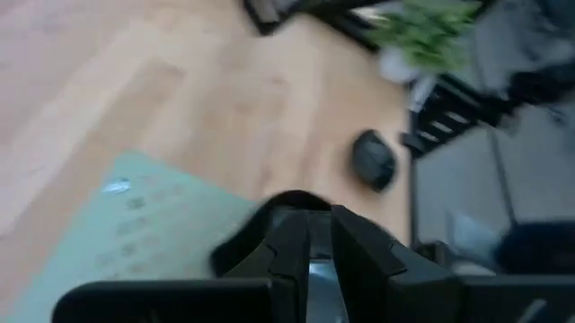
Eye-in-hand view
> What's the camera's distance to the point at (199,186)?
18 cm from the camera.
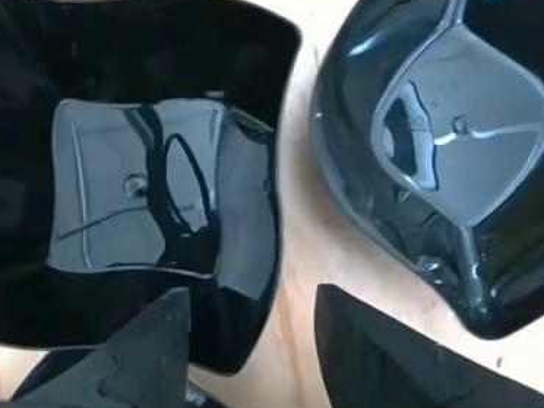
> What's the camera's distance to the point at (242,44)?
14 cm from the camera.
